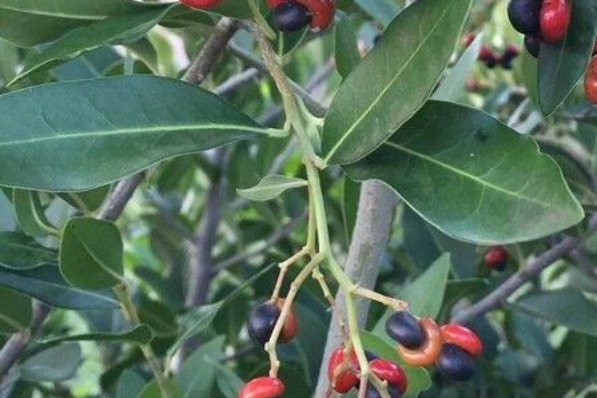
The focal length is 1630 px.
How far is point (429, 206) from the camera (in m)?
0.276
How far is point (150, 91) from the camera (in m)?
0.288
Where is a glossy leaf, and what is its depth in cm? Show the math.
Location: (473, 178)
Edge pixels: (382, 146), (580, 215)
Span in the image = sqrt((580 - 382)**2 + (215 - 146)**2) = 210 px
Real span ~ 3.5 cm
Depth = focal length * real span / span in the image = 1630 * 3.5 / 210 = 27.2 cm
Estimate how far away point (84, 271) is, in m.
0.319
